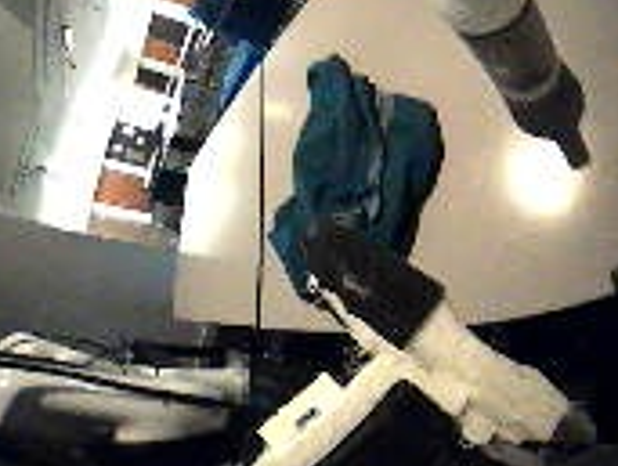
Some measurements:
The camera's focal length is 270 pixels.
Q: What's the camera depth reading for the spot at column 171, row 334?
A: ~2.10 m.
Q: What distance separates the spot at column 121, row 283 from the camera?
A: ~1.82 m.
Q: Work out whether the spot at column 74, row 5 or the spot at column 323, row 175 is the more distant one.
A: The spot at column 74, row 5.
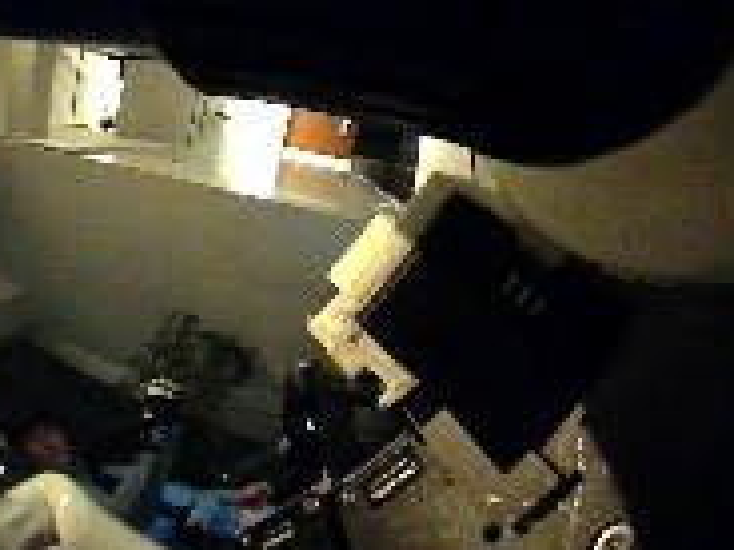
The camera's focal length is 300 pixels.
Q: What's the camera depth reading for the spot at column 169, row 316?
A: ~1.87 m.
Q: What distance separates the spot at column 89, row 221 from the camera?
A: ~1.49 m.
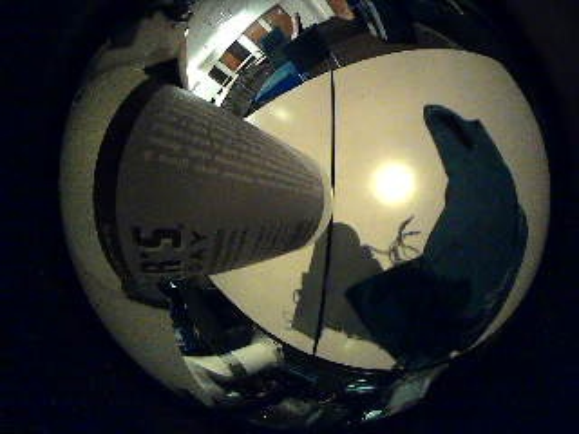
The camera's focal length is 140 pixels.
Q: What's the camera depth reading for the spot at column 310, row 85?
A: ~0.45 m.
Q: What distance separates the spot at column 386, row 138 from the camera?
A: ~0.24 m.
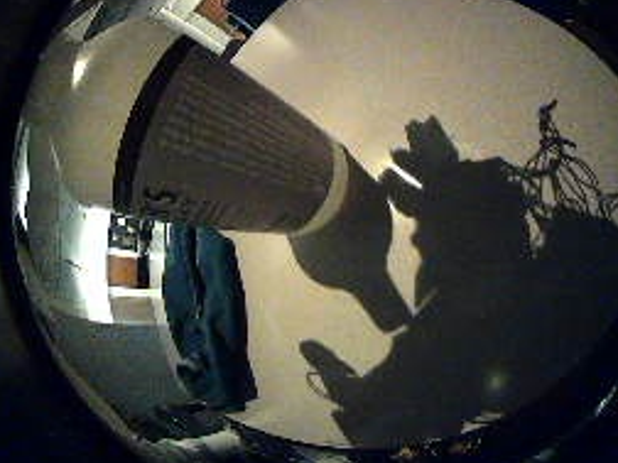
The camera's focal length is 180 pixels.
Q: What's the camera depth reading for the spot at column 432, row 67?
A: ~0.08 m.
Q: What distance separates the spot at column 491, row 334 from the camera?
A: ~0.06 m.
